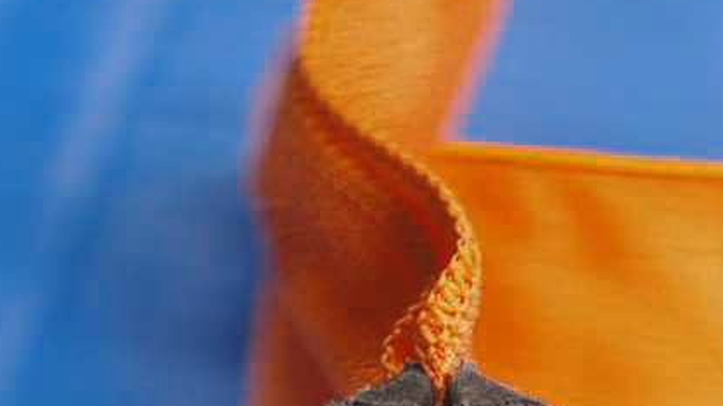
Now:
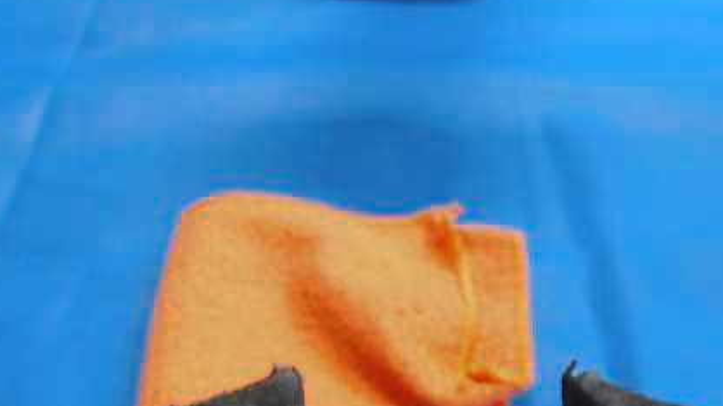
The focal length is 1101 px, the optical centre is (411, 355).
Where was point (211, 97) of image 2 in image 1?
out of view
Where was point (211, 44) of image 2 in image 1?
out of view
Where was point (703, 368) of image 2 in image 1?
out of view
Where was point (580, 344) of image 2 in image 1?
out of view
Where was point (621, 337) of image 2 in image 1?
out of view
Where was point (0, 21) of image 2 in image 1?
out of view
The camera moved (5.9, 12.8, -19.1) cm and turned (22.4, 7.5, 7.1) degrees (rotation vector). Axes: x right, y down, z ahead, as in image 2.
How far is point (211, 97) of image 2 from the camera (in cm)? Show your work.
In image 1: out of view, so can't triangulate
Depth by eye ≈ 62.8 cm
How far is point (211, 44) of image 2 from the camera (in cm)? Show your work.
In image 1: out of view, so can't triangulate
Depth by eye ≈ 67.9 cm
